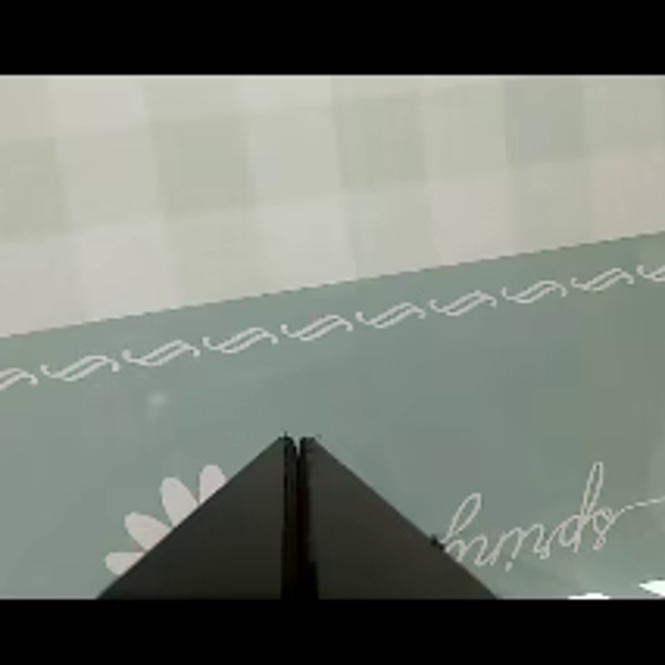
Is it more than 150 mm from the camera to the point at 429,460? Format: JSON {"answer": true}
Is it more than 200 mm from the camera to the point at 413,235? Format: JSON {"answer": true}
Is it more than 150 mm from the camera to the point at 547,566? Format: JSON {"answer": true}
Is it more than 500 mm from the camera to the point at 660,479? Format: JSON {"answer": false}
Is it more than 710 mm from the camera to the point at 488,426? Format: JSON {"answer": false}
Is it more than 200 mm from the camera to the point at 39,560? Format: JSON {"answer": true}
